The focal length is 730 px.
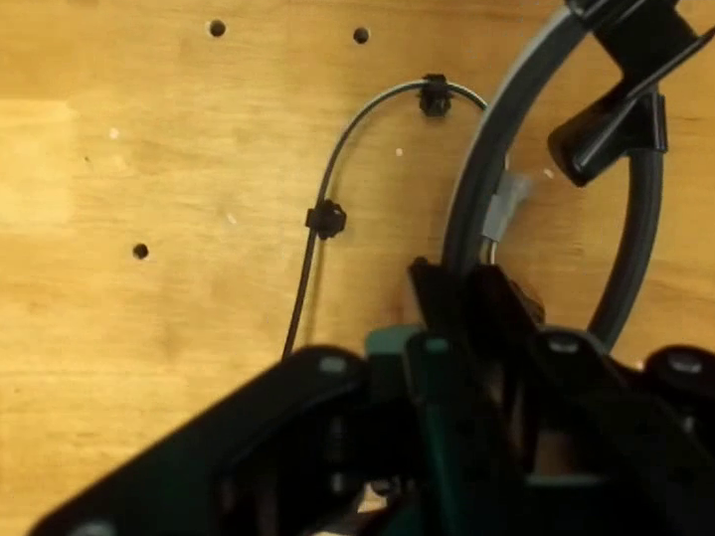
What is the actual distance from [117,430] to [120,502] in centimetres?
35.9

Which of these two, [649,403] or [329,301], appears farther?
[329,301]

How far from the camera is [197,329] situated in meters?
0.417

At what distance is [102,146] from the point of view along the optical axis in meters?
0.413

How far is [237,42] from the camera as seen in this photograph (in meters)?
0.409

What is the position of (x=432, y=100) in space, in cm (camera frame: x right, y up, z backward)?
(4.1, 9.2, -40.0)

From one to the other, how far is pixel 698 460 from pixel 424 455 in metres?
0.034

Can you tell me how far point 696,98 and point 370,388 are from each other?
1.163 ft

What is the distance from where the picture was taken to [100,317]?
16.48 inches

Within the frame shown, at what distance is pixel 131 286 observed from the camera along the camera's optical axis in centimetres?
41.7

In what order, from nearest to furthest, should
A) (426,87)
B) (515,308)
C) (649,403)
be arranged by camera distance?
(649,403)
(515,308)
(426,87)

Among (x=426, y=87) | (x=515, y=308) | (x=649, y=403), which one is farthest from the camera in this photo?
(x=426, y=87)

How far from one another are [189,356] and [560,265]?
21.6 cm

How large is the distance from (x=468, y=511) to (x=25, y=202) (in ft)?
1.307

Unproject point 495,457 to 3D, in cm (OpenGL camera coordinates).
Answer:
(1.7, -2.4, -9.2)

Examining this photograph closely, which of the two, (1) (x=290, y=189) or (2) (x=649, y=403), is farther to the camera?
(1) (x=290, y=189)

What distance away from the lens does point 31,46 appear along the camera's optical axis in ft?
1.351

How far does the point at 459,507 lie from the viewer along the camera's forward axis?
0.266ft

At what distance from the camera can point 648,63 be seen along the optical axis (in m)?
0.157

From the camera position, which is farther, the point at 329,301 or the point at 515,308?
the point at 329,301

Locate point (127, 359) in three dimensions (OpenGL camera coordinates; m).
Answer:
(-0.133, -0.053, -0.420)

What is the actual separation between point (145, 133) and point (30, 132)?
0.068 meters

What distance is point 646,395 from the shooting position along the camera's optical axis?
10.8 centimetres
